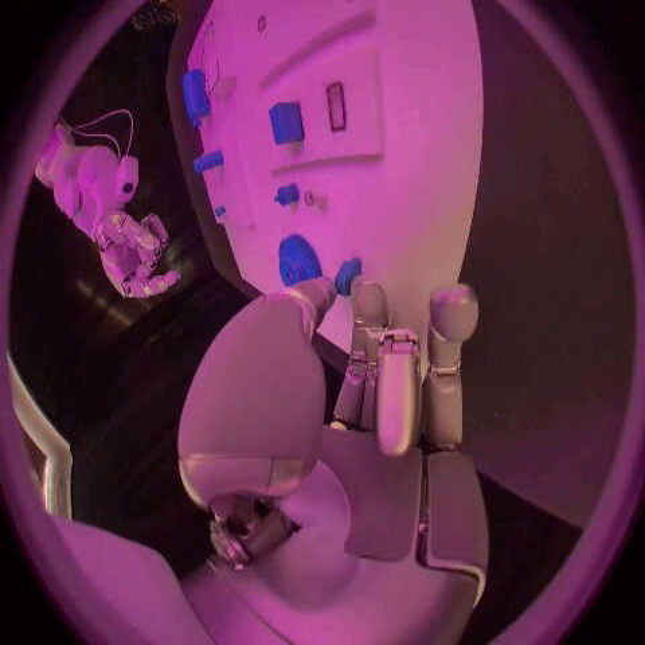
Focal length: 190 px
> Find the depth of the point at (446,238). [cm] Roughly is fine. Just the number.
9
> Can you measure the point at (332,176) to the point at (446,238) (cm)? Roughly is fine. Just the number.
8
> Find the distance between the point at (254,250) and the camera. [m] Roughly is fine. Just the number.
0.27
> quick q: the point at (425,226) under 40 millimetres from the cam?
No.
